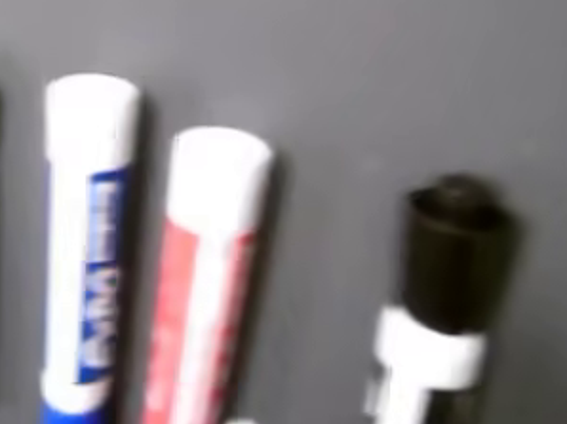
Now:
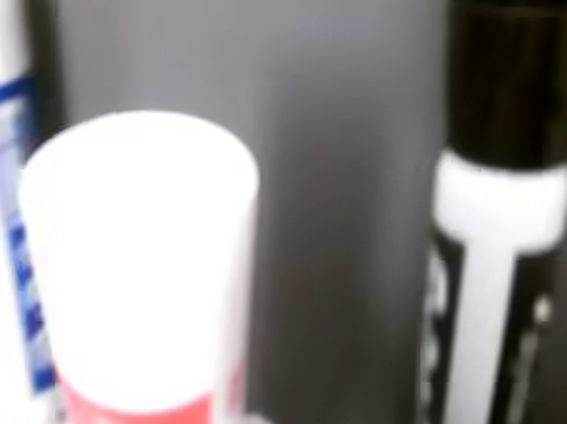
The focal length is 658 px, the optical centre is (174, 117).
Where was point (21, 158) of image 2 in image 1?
[108, 218]
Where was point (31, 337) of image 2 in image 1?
[84, 340]
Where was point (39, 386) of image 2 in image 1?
[82, 377]
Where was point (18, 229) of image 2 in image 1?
[93, 264]
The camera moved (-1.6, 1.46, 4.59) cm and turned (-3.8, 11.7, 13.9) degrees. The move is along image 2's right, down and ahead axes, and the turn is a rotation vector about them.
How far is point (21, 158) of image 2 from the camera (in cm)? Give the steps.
Match in image 1: (108, 218)
Lens distortion: small
Corrected for the turn = (108, 218) rotated by (3.8, -11.7, -13.9) degrees = (-8, 207)
Disparity in y = 207 − 158 = 49 px
Pixels from centre = 207 − 117 = 90 px
Depth = (focal length × move down − pixels from centre × move ahead) / disparity = (658 × 1.46 − 90 × 4.59) / 49 = (960.68 − 413.1) / 49 = 547.58 / 49 = 11.2 cm
